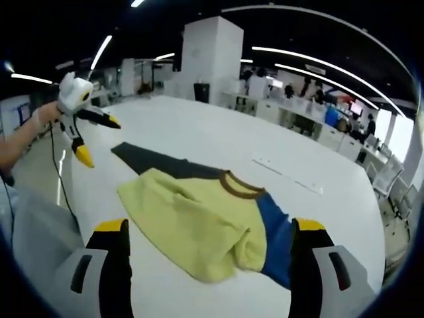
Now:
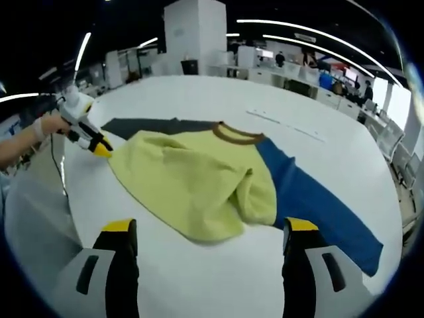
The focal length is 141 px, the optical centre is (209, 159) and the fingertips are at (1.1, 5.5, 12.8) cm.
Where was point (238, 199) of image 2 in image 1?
[235, 251]
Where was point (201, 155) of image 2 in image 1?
[209, 210]
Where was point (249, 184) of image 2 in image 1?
[246, 239]
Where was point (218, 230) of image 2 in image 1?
[217, 273]
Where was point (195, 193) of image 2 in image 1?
[201, 243]
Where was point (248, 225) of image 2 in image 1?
[241, 271]
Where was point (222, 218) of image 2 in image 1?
[221, 265]
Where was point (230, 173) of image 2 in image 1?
[232, 230]
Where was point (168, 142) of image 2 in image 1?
[179, 190]
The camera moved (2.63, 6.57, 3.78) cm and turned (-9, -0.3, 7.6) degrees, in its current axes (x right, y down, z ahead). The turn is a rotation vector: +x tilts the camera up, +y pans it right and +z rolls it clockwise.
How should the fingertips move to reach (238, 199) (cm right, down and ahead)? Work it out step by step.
Same point in image 1: (235, 251)
Lens distortion: too large to triangulate
Depth ≈ 19.5 cm
Right of the camera ≈ 4.2 cm
Down from the camera ≈ 5.9 cm
Offset = (right, down, depth) - fingertips = (4.2, 5.9, 19.5) - (1.1, 5.5, 12.8) = (3.1, 0.4, 6.7) cm
Is that point where the fingertips would close? no
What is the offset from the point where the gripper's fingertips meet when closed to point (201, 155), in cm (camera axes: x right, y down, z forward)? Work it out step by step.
Same point in image 1: (209, 210)
Lens distortion: too large to triangulate
Depth ≈ 24.2 cm
Right of the camera = (x - centre x) × depth / focal length = (201 - 209) × 24.2 / 141 = -1.4 cm
Down from the camera = (y - centre y) × depth / focal length = (155 - 159) × 24.2 / 141 = -0.7 cm
Offset = (right, down, depth) - fingertips = (-1.4, -0.7, 24.2) - (1.1, 5.5, 12.8) = (-2.5, -6.2, 11.4) cm
Is that point where the fingertips would close? no
